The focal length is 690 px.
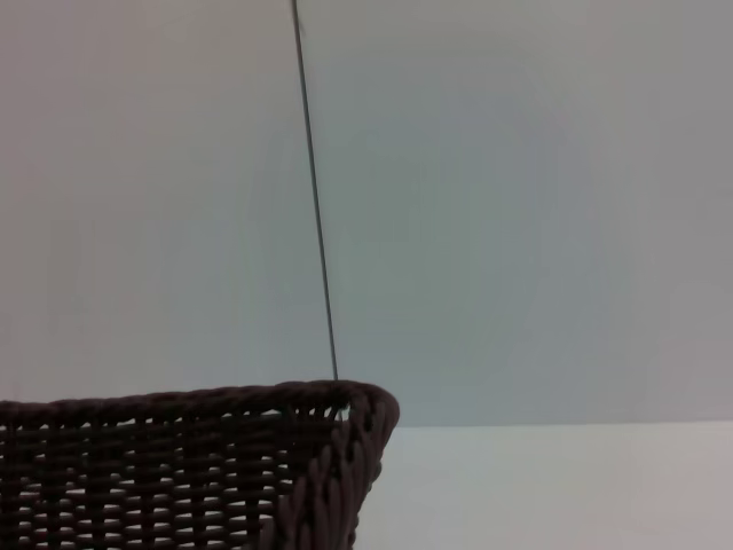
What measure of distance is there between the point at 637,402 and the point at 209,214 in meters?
0.377

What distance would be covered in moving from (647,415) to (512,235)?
0.595 ft

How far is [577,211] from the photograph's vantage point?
0.526m

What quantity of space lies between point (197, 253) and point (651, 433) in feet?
1.293

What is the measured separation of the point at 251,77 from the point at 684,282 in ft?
1.195

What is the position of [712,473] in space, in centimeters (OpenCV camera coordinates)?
(23.6, 13.8, 48.8)

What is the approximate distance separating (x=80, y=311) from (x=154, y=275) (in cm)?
7.8

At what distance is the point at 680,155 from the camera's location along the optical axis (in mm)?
502

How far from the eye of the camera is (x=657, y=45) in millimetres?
486

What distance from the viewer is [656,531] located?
0.432 metres

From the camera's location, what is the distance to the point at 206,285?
0.587m

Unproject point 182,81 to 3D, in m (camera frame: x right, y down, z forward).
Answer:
(-0.150, -0.152, 0.546)

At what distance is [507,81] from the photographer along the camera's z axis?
0.510m

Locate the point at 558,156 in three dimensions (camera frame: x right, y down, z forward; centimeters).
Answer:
(13.7, -8.9, 51.8)

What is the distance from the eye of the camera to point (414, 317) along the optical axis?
0.571 metres

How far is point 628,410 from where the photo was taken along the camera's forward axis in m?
0.559

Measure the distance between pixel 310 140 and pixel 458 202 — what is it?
0.126 m

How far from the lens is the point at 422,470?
20.81 inches
